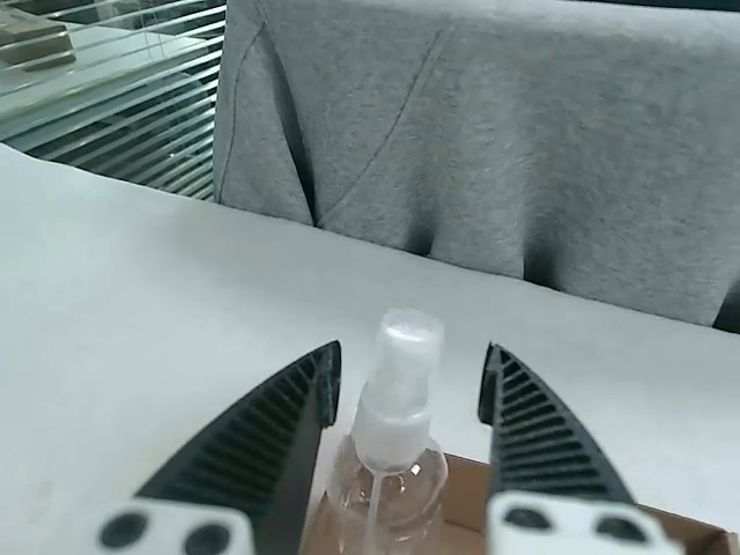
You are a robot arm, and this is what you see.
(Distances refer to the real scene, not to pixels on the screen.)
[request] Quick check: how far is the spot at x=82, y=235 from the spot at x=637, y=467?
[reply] 43.4 centimeters
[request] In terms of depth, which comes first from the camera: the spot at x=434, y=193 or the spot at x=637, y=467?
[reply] The spot at x=637, y=467
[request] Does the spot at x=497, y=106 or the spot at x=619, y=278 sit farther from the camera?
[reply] The spot at x=619, y=278
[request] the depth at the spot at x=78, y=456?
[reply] 28.7 centimeters
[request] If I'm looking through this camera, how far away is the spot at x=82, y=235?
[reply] 44.2 centimeters
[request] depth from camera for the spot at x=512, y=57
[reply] 29.8 centimeters
